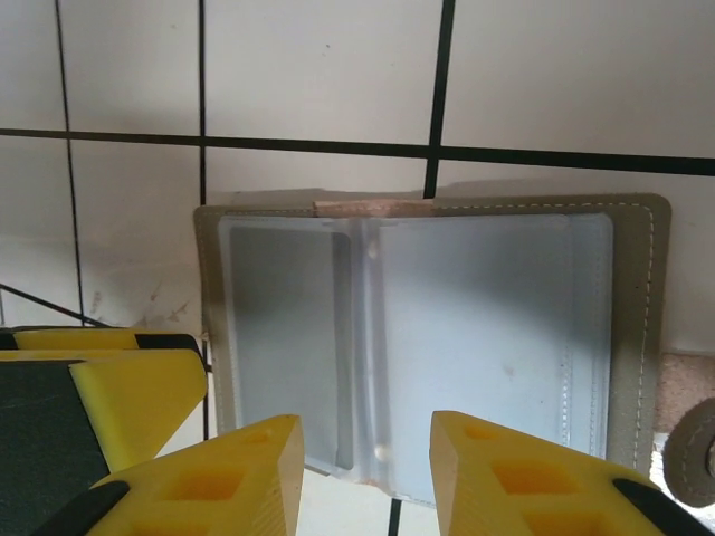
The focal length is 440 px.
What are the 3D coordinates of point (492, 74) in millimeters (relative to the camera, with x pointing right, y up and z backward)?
(37, 54, -120)

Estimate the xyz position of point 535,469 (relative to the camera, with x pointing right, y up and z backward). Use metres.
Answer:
(0.029, -0.031, -0.070)

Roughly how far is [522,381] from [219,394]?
0.433 feet

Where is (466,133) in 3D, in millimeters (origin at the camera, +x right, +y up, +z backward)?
(31, 40, -127)

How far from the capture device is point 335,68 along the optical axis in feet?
0.471

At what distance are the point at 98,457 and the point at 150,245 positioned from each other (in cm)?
12.0

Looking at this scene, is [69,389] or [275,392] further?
[275,392]

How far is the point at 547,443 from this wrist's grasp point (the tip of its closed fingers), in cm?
3.6

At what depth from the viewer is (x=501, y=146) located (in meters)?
0.123

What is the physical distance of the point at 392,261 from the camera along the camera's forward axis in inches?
5.27

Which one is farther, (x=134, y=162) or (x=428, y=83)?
(x=134, y=162)

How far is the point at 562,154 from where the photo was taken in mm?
115

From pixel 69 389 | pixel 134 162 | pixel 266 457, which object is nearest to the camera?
pixel 266 457

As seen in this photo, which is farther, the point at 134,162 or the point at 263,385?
the point at 134,162

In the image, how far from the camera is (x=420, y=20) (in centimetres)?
12.7

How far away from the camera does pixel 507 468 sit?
0.070 meters

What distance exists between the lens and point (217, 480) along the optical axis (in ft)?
0.233

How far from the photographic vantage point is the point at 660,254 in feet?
0.346

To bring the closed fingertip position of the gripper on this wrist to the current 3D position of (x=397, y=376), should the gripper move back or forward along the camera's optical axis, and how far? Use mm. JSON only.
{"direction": "forward", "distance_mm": 47}

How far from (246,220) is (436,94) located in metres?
0.080

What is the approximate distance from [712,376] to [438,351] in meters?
0.067

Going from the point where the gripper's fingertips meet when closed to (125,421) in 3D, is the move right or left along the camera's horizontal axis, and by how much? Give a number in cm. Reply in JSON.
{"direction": "left", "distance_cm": 6.2}

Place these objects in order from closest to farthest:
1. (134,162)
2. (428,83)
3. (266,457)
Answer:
(266,457) → (428,83) → (134,162)

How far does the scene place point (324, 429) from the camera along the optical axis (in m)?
0.160

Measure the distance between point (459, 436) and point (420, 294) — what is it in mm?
59

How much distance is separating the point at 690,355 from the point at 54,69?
11.40 inches

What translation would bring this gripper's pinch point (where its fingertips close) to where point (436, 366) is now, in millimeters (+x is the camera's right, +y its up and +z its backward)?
(22, 6, -39)
